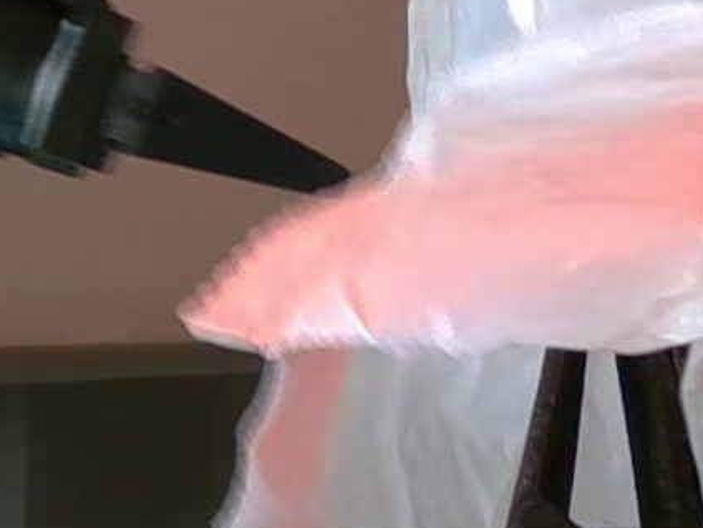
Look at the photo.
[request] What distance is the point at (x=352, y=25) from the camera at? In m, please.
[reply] Approximately 0.917 m
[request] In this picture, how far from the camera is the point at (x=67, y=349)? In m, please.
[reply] Approximately 0.832 m
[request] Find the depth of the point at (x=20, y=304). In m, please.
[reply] Approximately 0.826 m
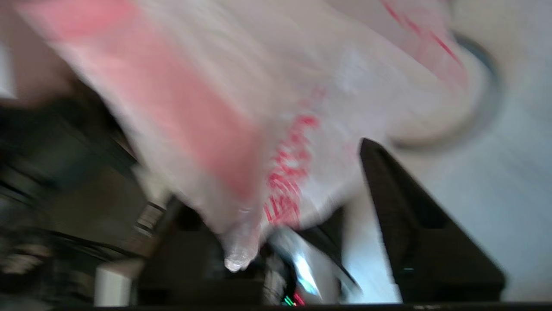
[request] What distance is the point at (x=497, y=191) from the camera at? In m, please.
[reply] Approximately 0.607 m
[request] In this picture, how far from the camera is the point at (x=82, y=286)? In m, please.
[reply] Approximately 0.529 m
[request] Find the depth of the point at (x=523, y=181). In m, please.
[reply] Approximately 0.593 m
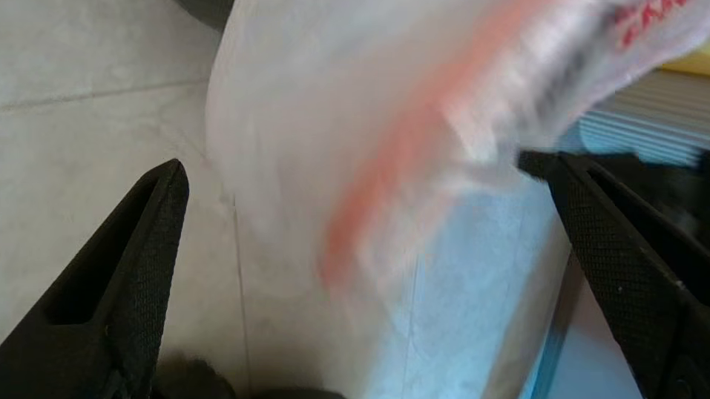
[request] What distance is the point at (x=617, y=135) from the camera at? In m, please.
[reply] Approximately 0.646 m
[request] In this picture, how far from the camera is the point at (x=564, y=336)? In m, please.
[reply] Approximately 1.160 m
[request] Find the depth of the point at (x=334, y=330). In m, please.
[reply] Approximately 0.657 m
